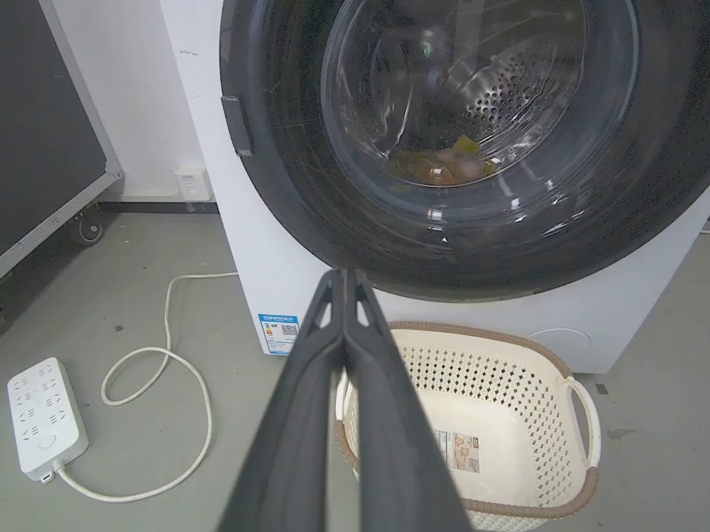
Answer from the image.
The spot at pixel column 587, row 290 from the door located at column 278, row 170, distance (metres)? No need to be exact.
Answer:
Straight line: 0.44 m.
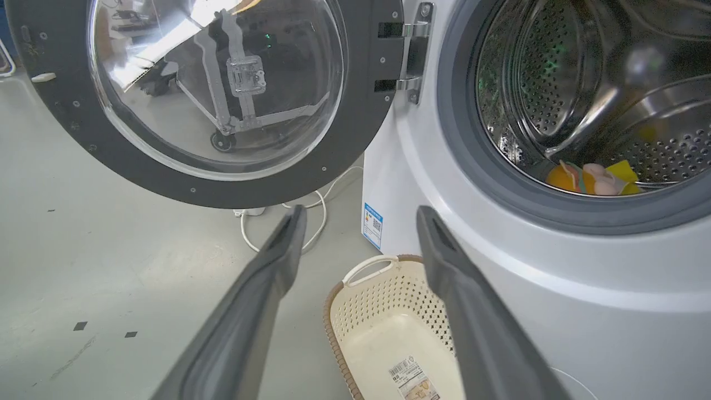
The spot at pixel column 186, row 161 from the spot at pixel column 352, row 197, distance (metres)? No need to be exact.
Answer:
Straight line: 0.60 m.
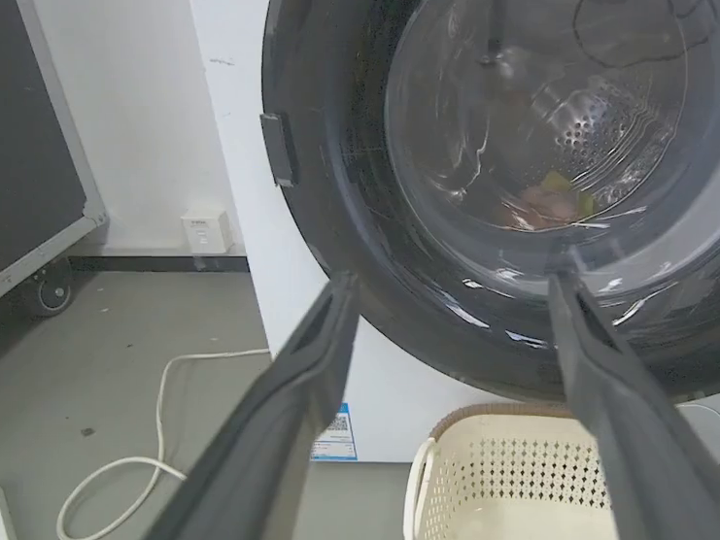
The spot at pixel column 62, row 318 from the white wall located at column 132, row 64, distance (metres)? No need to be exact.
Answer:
Straight line: 0.56 m.
